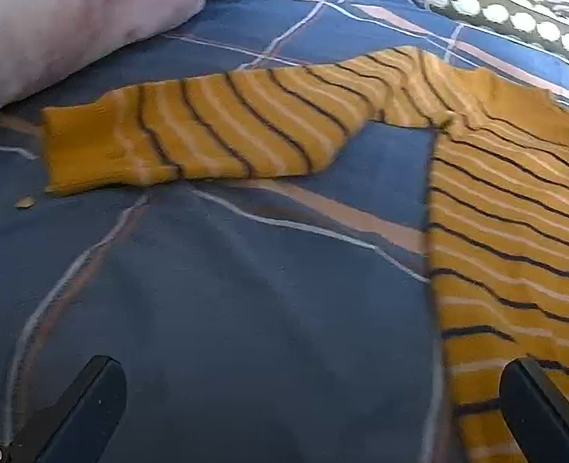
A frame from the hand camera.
### Which is closer: the yellow striped sweater @ (557,252), the small brown crumb @ (24,202)? Answer in JSON.
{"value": "small brown crumb"}

### At what distance from the camera does the bed @ (201,325) appear (cm)? Answer in JSON.
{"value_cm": 19.9}

### So is the spot at pixel (91,20) further from the camera than 60 cm, would you say? Answer in JSON.
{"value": false}

